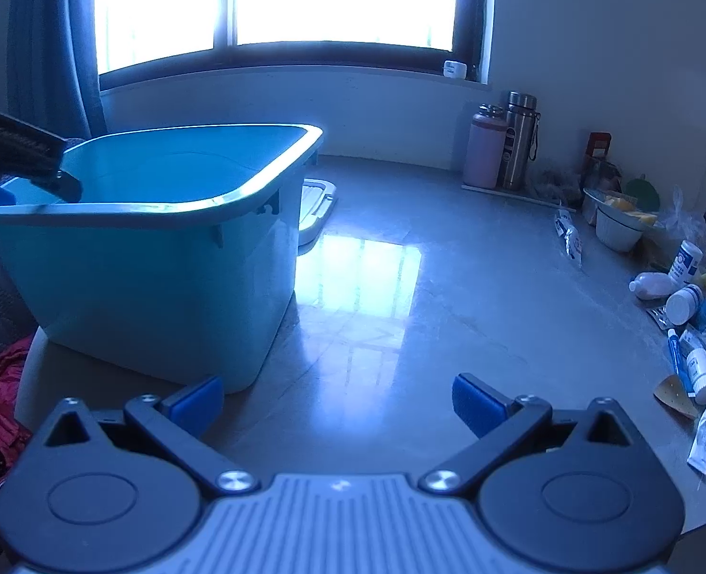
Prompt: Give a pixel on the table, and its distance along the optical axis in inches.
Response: <367, 277>, 17.1in

